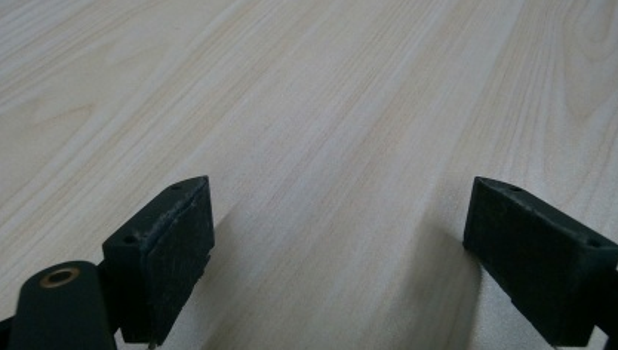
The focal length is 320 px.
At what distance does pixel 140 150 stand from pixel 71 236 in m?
0.04

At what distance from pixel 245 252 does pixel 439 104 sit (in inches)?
3.71

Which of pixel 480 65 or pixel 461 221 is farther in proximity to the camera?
pixel 480 65

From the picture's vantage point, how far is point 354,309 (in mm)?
93

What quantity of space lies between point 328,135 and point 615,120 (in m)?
0.11

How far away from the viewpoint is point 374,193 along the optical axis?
0.11 metres

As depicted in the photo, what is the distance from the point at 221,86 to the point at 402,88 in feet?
0.25

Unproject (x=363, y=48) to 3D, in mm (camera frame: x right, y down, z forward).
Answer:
(25, -57, 144)

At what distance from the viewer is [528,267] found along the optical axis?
2.76 inches

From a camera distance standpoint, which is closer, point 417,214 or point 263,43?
point 417,214

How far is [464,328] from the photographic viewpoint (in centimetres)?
9.1

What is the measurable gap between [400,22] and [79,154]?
5.86 inches

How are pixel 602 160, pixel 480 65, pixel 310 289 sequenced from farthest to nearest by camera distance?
pixel 480 65, pixel 602 160, pixel 310 289

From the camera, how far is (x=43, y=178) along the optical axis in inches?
4.46

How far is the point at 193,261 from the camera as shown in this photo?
76mm

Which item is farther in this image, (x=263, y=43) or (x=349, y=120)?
(x=263, y=43)

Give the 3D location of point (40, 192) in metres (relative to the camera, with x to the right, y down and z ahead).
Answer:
(-0.093, 0.006, 0.111)

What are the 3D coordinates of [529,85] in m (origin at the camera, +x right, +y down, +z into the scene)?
(0.093, -0.038, 0.134)

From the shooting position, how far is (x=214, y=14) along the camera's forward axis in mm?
156

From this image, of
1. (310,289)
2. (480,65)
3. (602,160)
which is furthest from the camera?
(480,65)

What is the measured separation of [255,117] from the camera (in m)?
0.13

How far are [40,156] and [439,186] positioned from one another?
0.475 feet

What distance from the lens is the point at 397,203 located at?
10.9cm
